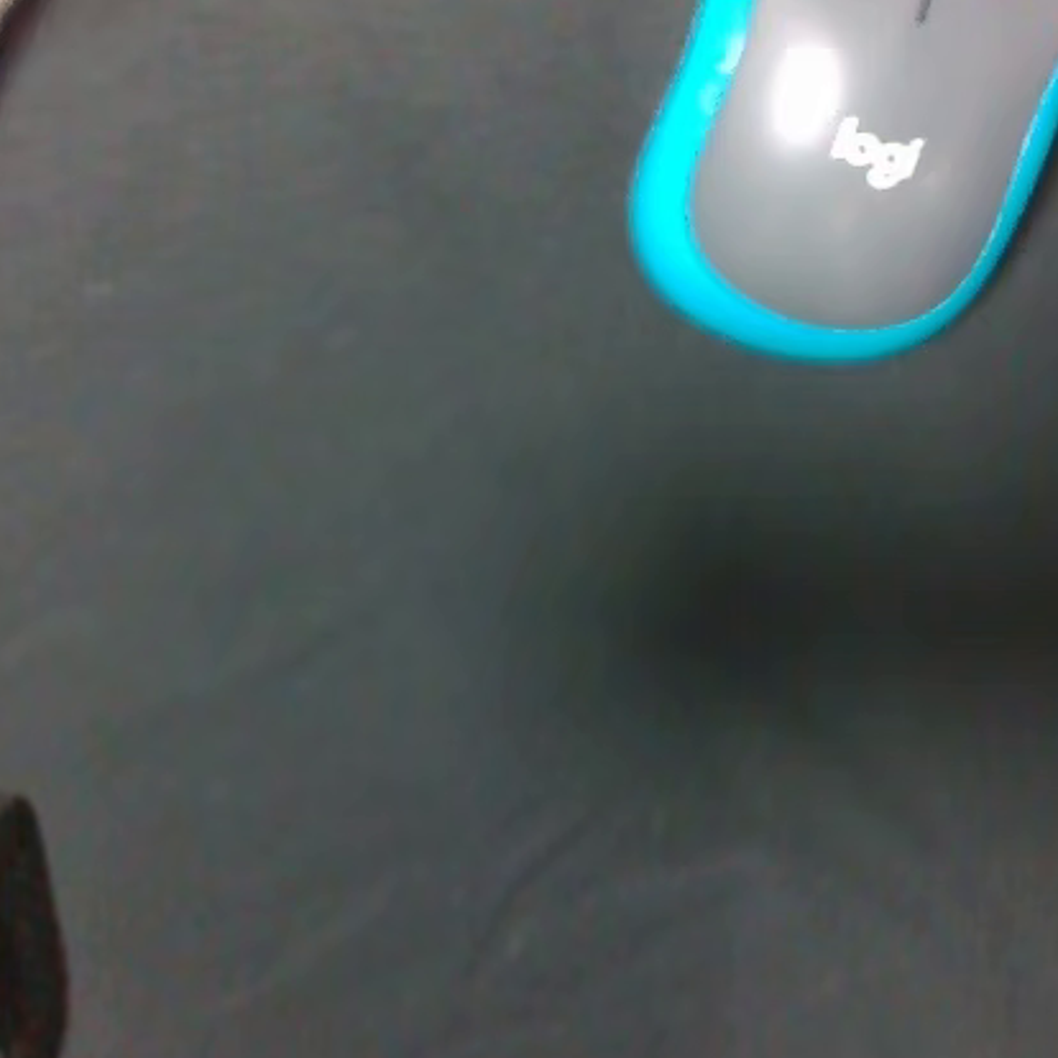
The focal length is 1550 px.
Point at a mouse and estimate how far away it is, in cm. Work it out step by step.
Position in the image: (847, 146)
Edge pixels: (685, 42), (1050, 148)
Size in the image = √((1050 − 685)² + (148 − 42)²) = 380 px
Actual size ≈ 5.4 cm
Distance from the camera = focal length × actual size ÷ size in the image = 1550 × 5.4 ÷ 380 = 22.0 cm
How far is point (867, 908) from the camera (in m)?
0.284
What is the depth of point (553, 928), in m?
0.279
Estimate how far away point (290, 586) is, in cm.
25.7
